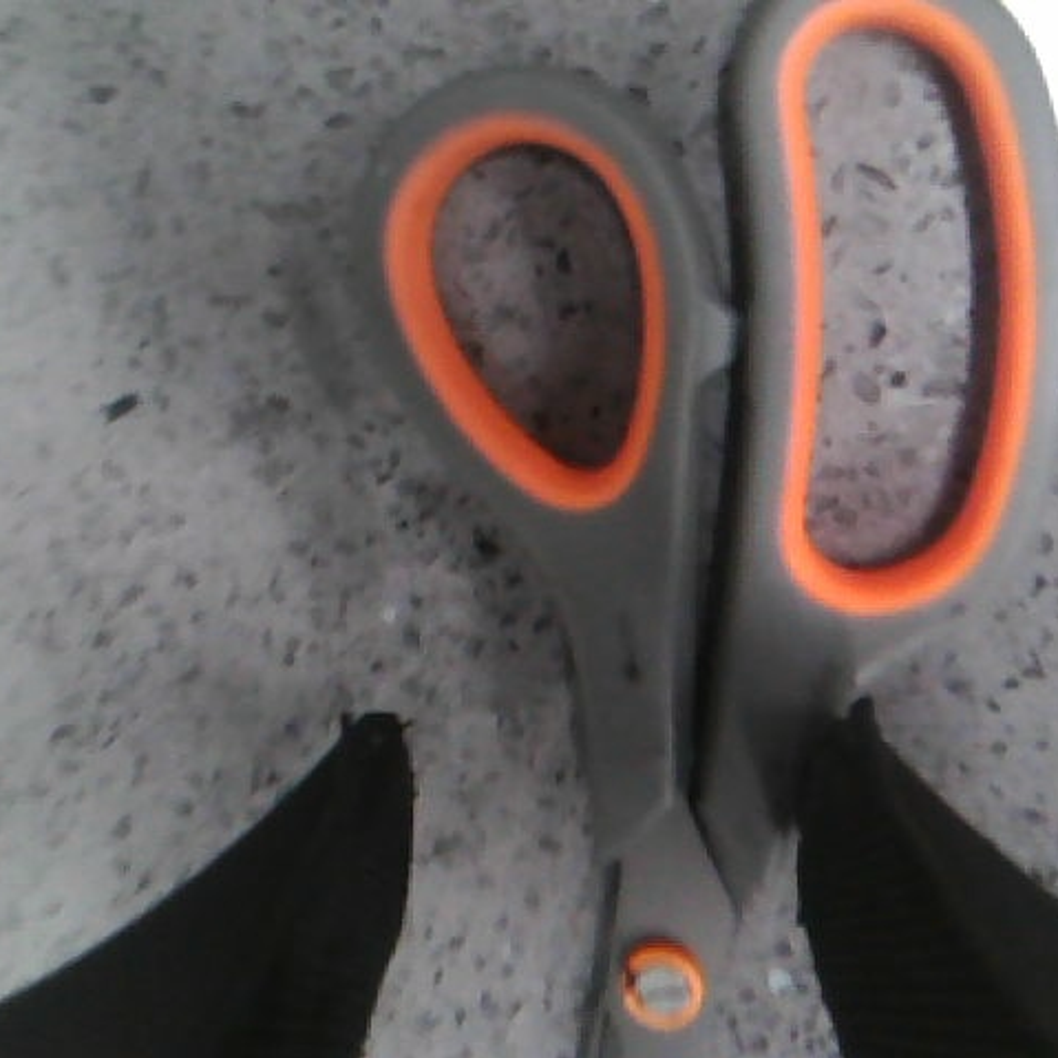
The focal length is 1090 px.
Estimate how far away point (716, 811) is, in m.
0.130
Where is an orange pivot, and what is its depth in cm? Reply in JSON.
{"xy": [661, 981], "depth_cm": 13.6}
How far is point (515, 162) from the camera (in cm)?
12.5
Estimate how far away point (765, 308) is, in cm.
11.6
